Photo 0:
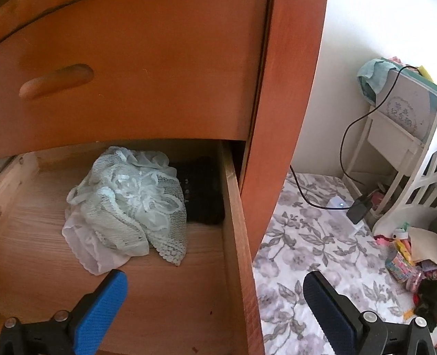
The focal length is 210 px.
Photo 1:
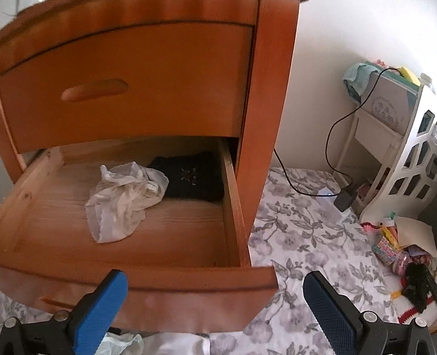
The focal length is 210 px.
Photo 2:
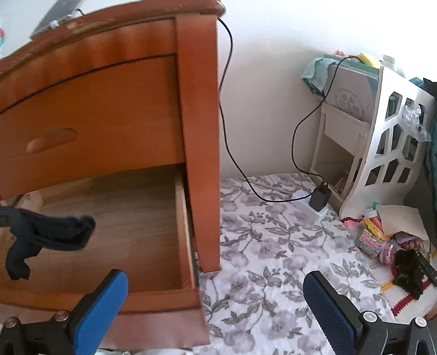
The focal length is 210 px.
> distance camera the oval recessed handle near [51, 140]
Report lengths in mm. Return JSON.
{"estimate_mm": 225}
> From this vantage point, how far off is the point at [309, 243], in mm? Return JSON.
{"estimate_mm": 490}
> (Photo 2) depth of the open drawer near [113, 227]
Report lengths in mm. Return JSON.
{"estimate_mm": 321}
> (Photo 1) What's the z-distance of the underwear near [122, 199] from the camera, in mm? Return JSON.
{"estimate_mm": 272}
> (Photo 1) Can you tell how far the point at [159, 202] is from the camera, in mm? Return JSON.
{"estimate_mm": 311}
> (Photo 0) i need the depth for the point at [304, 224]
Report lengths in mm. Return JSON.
{"estimate_mm": 472}
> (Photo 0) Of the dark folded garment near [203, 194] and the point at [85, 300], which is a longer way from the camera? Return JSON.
{"estimate": "dark folded garment near [203, 194]"}
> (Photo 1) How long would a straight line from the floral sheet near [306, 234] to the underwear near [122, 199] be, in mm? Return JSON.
{"estimate_mm": 431}
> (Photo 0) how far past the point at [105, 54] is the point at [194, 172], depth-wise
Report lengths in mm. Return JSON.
{"estimate_mm": 138}
